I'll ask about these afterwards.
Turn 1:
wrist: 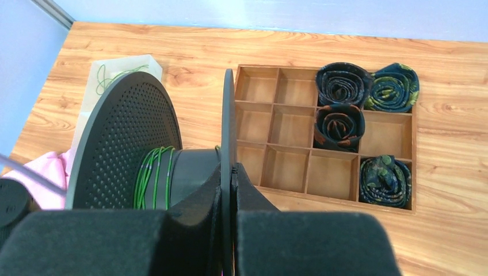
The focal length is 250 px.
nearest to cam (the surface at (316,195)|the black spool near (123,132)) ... The black spool near (123,132).
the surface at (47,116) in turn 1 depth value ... 69 cm.
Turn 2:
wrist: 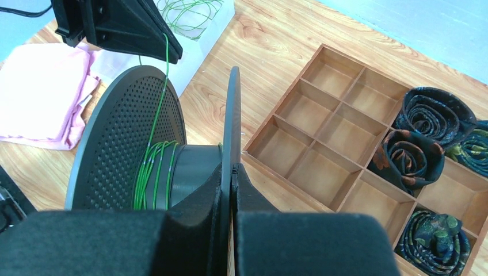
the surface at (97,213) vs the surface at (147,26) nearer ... The surface at (97,213).
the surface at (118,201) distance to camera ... 13 cm.
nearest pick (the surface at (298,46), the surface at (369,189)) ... The surface at (369,189).
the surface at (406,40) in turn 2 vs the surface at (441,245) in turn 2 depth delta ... 17 cm.
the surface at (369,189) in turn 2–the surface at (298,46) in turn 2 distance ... 32 cm.
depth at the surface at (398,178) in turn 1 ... 40 cm.
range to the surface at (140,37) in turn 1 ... 70 cm.
